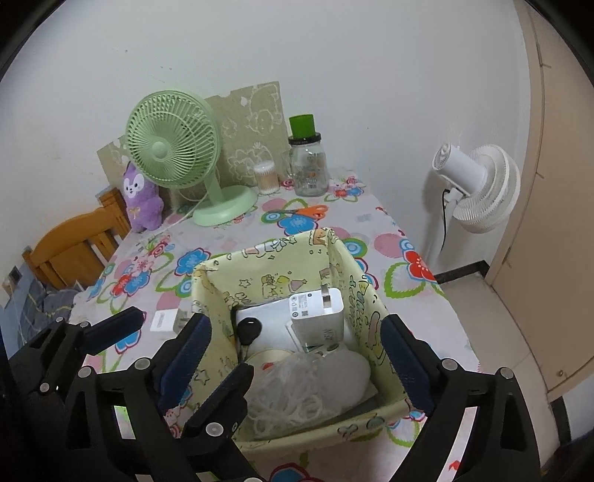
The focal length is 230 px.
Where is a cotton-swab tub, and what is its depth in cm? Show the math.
Pixel: (266, 178)
Endpoints: (262, 160), (270, 194)
Apparent span = √((270 − 262)² + (194 − 160)²) = 35 px
Physical span ≈ 8.8 cm
Depth = focal length × physical span ÷ apparent span = 230 × 8.8 ÷ 35 = 57.8 cm
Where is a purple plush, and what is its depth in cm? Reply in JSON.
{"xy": [143, 197], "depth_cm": 50.0}
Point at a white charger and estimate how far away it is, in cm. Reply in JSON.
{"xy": [316, 313], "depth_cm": 18.3}
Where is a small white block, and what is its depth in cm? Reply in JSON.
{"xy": [163, 321], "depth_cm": 27.4}
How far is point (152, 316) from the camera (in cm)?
31.5
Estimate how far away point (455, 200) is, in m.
0.537
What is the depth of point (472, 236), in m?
0.889
